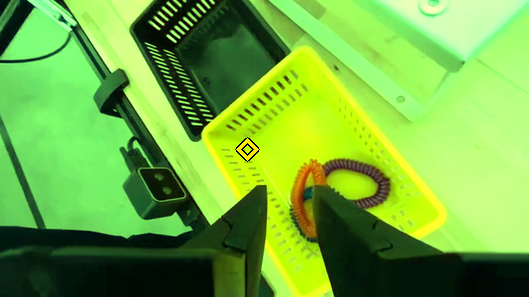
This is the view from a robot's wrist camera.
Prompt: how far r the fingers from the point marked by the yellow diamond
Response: 16.3 centimetres.

